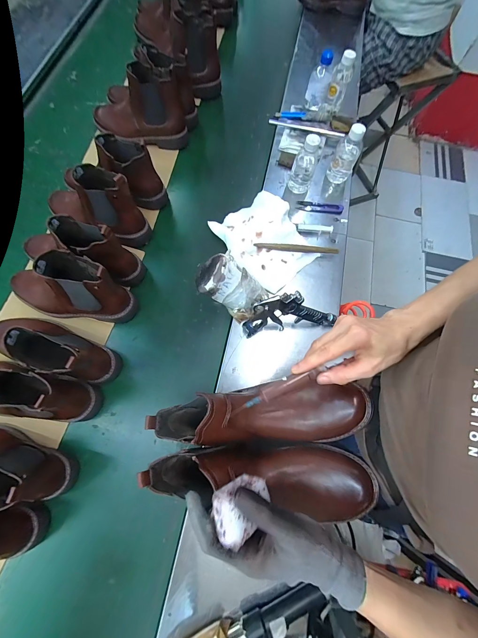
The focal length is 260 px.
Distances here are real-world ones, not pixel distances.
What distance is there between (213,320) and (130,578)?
18.90 inches

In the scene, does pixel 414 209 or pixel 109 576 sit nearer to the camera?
pixel 109 576

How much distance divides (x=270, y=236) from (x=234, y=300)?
20.8cm

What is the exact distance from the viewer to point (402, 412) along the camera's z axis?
0.30 metres

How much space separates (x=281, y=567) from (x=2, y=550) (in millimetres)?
442

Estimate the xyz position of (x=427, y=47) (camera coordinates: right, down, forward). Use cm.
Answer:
(70.7, -102.1, 98.1)

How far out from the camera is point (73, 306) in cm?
54.0

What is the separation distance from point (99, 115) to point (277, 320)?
30.08 inches

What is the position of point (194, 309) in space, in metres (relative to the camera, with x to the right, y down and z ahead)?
(-0.104, -0.022, 0.603)

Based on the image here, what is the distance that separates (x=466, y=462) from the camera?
18.7 cm

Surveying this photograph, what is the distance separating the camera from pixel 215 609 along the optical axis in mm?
444

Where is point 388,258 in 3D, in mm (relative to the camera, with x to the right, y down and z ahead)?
(927, -377, 1617)

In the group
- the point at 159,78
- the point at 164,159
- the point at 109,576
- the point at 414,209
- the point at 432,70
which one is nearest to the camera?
the point at 109,576

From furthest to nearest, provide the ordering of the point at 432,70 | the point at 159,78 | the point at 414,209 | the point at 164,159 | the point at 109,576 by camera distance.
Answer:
the point at 414,209
the point at 432,70
the point at 164,159
the point at 159,78
the point at 109,576

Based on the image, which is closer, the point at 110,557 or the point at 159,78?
the point at 110,557

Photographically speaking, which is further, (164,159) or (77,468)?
(164,159)

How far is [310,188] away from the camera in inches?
27.09

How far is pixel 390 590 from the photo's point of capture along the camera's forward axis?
24.0 cm

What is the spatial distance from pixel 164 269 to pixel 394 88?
120.9 centimetres

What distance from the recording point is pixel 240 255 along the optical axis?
610 millimetres

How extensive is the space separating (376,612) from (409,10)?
1549 mm

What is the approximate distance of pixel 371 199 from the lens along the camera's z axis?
1724 millimetres

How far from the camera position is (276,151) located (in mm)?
740
